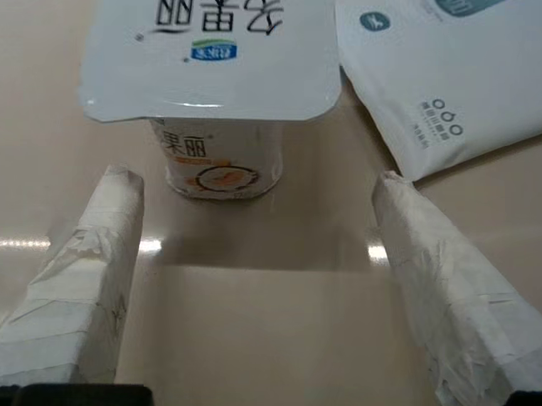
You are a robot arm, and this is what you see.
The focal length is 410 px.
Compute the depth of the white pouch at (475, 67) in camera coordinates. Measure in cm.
about 18.0 centimetres

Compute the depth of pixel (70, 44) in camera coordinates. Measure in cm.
about 18.8 centimetres

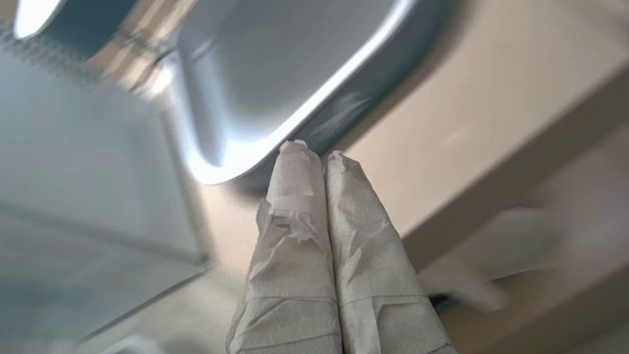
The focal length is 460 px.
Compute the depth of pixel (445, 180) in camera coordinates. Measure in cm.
about 38.6 centimetres

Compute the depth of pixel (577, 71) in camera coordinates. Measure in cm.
about 34.4 centimetres

